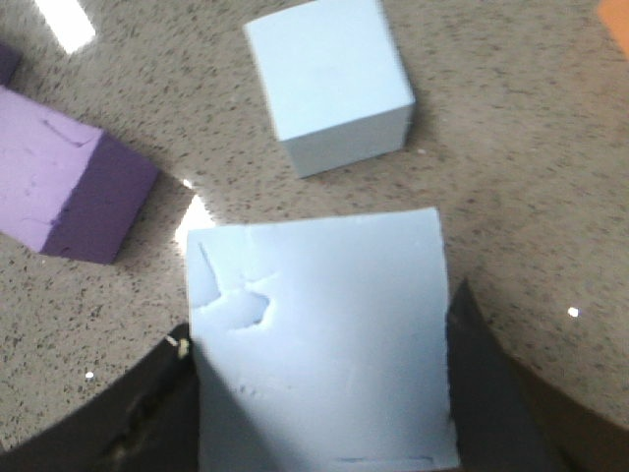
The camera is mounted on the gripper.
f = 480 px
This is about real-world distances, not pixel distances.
Q1. Distance from the point at (509,285) to the point at (521,175)?
A1. I'd say 5.7 cm.

Q2. Tell me the distance from the camera to the point at (509,285).
A2. About 24.3 cm.

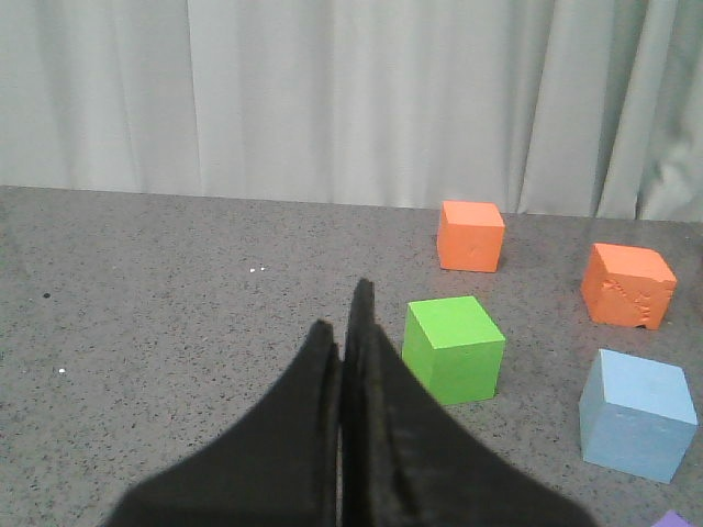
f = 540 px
Q3. Distance from the point at (205,317) to the point at (368,453)?
A3. I'd say 47.1 cm.

Q4. Tell me the distance from the camera to the point at (368,453).
A4. About 7.9 cm.

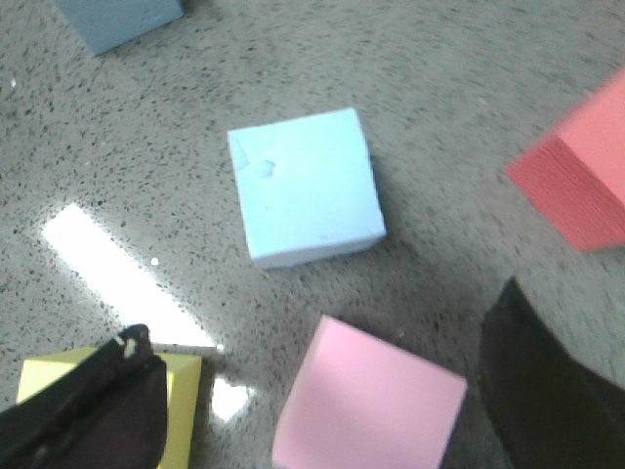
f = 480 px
Q5. Distance from the point at (410,56) to the point at (351,218)?
A5. I'd say 13.6 cm.

Q6. Tell me the distance from the camera to the point at (616,326).
A6. About 27.1 cm.

